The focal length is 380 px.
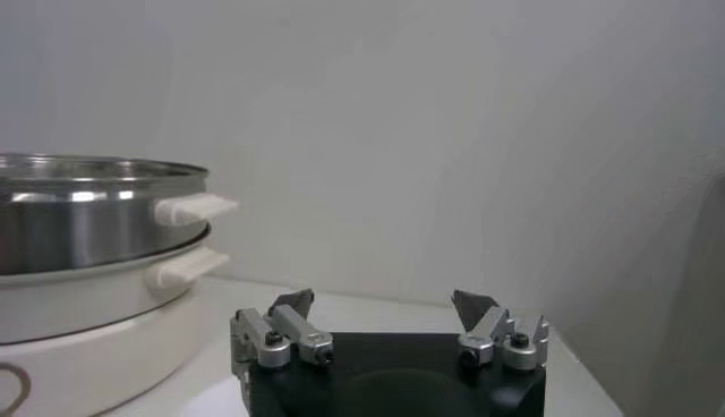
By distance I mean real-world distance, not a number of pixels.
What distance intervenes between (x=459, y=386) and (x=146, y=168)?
1.770 feet

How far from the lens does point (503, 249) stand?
0.64 meters

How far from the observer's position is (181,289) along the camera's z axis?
1.298 feet

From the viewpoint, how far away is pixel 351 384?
0.13m

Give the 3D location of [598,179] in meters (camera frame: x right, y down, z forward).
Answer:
(0.375, -0.054, 0.603)

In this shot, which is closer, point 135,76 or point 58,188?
point 58,188

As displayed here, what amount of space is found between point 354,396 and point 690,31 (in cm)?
72.4

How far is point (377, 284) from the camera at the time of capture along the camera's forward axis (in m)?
0.67

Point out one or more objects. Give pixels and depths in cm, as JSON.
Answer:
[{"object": "steamer", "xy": [90, 221], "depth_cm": 29.8}]

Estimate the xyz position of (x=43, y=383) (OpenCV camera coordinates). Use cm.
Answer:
(-26.2, 13.8, 30.3)

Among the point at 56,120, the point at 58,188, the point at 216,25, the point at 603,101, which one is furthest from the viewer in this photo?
the point at 56,120

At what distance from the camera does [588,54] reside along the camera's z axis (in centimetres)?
57.3

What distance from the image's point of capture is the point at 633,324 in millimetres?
635

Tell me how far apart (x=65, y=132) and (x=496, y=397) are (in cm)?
87.4

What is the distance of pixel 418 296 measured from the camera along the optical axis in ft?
2.18

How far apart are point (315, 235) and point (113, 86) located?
462mm

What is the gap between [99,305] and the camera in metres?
0.32

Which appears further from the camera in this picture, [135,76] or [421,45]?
[135,76]
